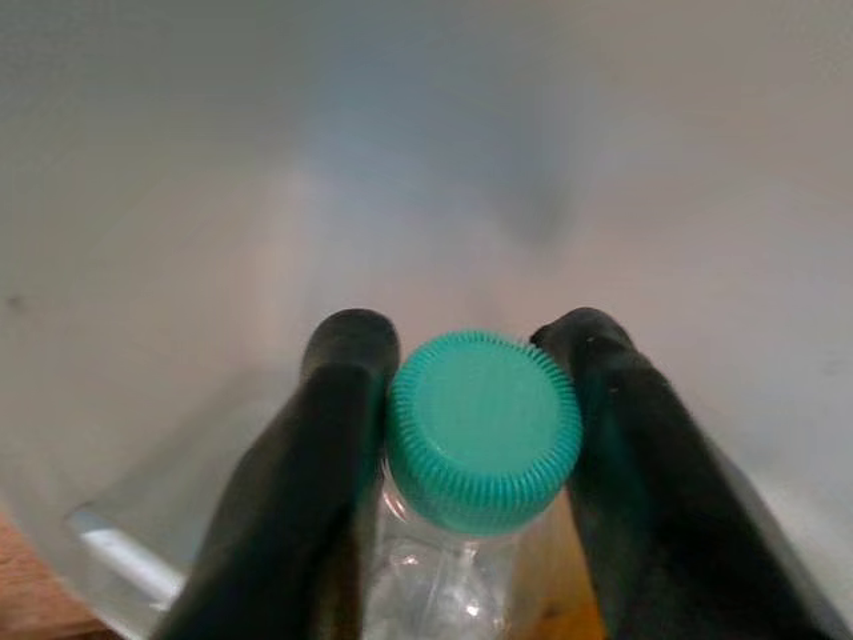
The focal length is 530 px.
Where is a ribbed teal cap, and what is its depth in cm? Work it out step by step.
Location: (484, 420)
Opposite edges: (479, 533), (489, 334)
Size in the image = √((489 − 479)² + (533 − 334)²) = 199 px
Actual size ≈ 3.1 cm
Depth = focal length × actual size ÷ size in the image = 530 × 3.1 ÷ 199 = 8.3 cm
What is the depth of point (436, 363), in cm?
8.4
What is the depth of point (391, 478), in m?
0.086
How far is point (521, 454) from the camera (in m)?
0.075
